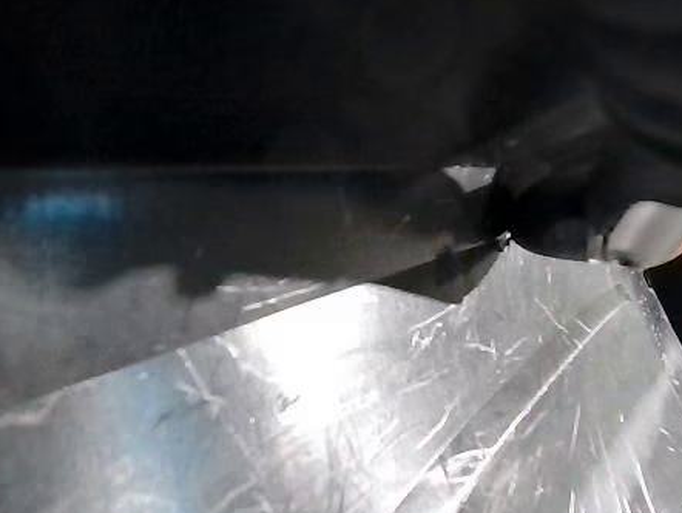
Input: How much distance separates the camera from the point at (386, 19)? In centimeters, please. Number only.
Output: 6.7
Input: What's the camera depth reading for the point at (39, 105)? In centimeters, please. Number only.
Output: 6.7
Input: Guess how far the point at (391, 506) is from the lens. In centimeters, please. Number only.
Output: 8.0
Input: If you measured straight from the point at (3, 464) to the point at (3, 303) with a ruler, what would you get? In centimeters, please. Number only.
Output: 2.0
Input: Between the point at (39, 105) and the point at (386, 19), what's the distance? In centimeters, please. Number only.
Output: 5.0
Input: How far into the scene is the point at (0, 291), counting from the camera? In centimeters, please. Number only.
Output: 6.3
